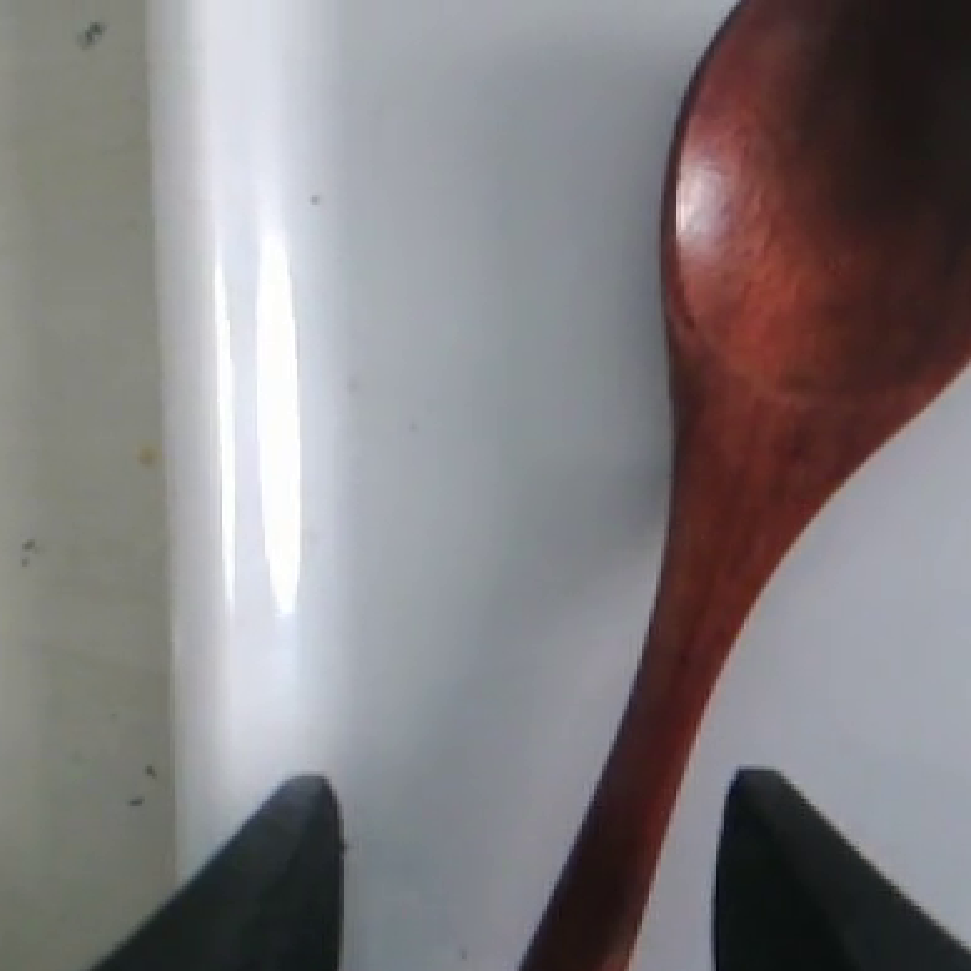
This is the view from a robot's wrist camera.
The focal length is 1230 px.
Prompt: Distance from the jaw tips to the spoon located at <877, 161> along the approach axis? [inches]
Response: 1.6 in

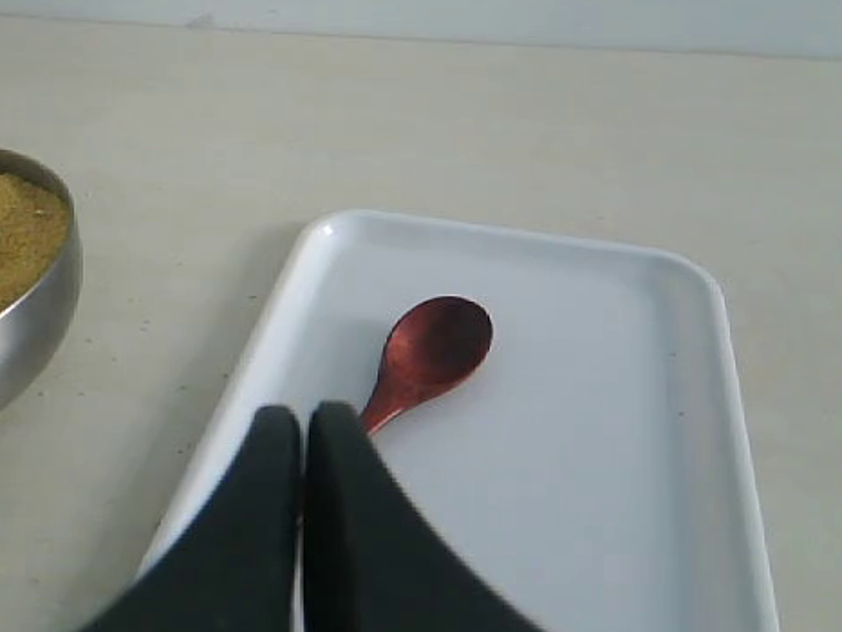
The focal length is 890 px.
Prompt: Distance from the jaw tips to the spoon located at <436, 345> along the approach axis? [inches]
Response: 9.2 in

